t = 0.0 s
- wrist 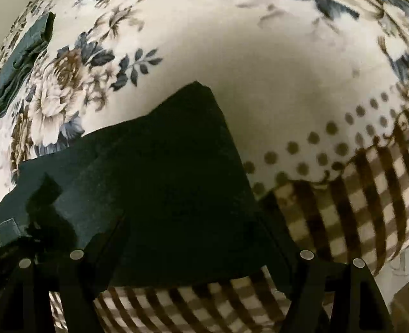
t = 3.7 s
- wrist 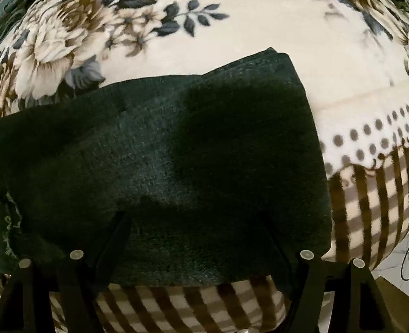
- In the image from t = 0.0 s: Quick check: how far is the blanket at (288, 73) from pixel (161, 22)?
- 19.5 cm.
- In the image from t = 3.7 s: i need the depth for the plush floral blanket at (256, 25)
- 16.8 cm.
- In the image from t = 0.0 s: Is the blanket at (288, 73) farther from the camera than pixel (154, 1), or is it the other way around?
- Pixel (154, 1).
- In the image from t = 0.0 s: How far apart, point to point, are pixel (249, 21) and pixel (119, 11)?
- 26.0 cm.
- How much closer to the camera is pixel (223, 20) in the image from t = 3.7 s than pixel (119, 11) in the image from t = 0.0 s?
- 9.3 cm.
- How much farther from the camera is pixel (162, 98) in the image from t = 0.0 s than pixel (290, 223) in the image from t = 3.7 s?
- 7.6 cm.
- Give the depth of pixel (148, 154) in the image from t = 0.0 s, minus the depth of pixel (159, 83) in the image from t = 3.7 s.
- 3.8 cm.
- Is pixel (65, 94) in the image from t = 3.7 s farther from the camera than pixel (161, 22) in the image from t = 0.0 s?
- No.
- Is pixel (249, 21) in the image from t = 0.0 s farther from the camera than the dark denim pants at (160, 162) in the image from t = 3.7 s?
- Yes.
